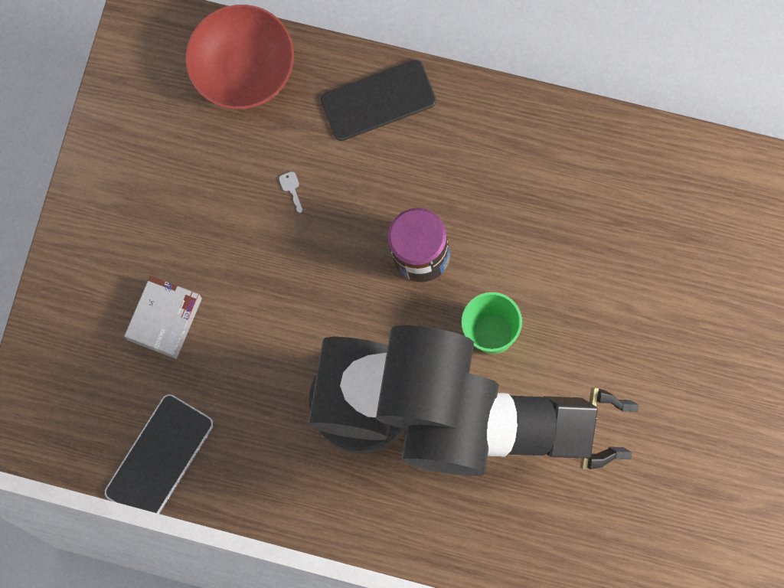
(1) Along the viewing direction, how far away is the can at x=419, y=244?
1: 10.3 ft
2: 5.7 ft
Solution: 1
(2) Depth estimate for the cup at x=491, y=322, please.
1: 22.7 ft
2: 10.5 ft
3: 4.9 ft
4: 2.3 ft
Solution: 2
(3) If I'm looking through this camera, how far away is the bowl at x=240, y=57?
1: 4.6 ft
2: 10.9 ft
3: 7.1 ft
Solution: 2
